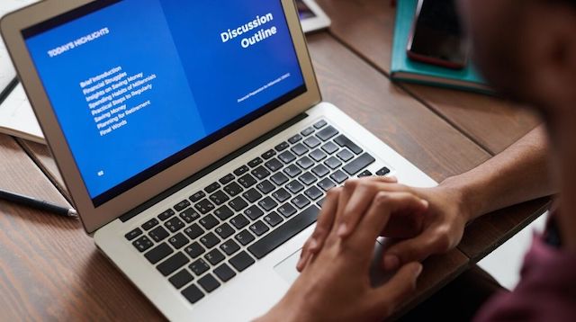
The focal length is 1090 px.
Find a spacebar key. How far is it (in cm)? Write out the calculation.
Position in the image: (284, 232)
Edges: (252, 254), (319, 209)
Size in the image = sqrt((319 - 252)^2 + (254 - 209)^2) = 81 px
Real size: about 8.6 cm
Depth = focal length * real size / size in the image = 1090 * 8.6 / 81 = 115.7 cm
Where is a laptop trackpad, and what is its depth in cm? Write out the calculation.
Position in the image: (293, 272)
Edges: (274, 267), (389, 273)
Size in the image = sqrt((389 - 274)^2 + (273 - 267)^2) = 115 px
Real size: about 11.9 cm
Depth = focal length * real size / size in the image = 1090 * 11.9 / 115 = 112.8 cm
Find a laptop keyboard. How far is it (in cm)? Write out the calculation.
Position in the image: (249, 210)
Edges: (156, 267), (355, 145)
Size in the image = sqrt((355 - 156)^2 + (267 - 145)^2) = 233 px
Real size: about 25.3 cm
Depth = focal length * real size / size in the image = 1090 * 25.3 / 233 = 118.4 cm
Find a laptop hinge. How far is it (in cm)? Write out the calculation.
Position in the image: (209, 169)
Edges: (121, 219), (304, 113)
Size in the image = sqrt((304 - 121)^2 + (219 - 113)^2) = 211 px
Real size: about 23.3 cm
Depth = focal length * real size / size in the image = 1090 * 23.3 / 211 = 120.4 cm
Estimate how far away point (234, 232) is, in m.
1.159
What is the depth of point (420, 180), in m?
1.227
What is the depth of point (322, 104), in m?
1.312
